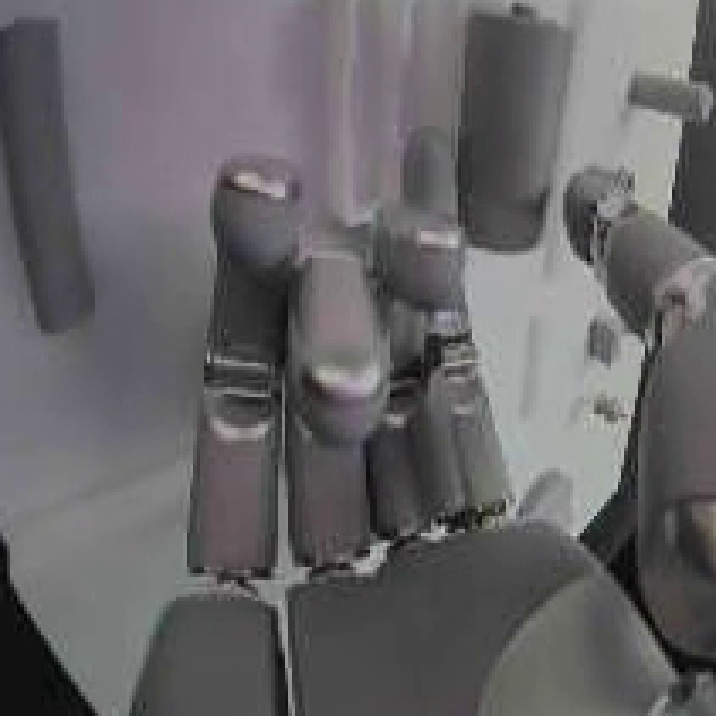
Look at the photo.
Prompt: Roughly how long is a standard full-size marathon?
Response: A marathon is about 42.2 kilometres long.

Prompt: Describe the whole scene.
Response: A grey mechanical hand fills much of the view, with its fingers curled and its thumb off to the right. Behind it is a pale, slightly purple-tinted surface with several long or cylindrical grey objects. Dark areas show at the lower left corner and along the right side.

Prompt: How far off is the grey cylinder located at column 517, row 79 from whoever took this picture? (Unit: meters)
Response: 0.117 meters.

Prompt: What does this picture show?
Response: It shows a grey robotic hand with jointed fingers, seen close up in front of a pale surface with several grey objects beyond it.

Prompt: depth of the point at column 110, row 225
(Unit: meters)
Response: 0.107 meters.

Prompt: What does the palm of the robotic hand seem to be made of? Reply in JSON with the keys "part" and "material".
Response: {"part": "palm of the robotic hand", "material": "hard plastic or metal"}

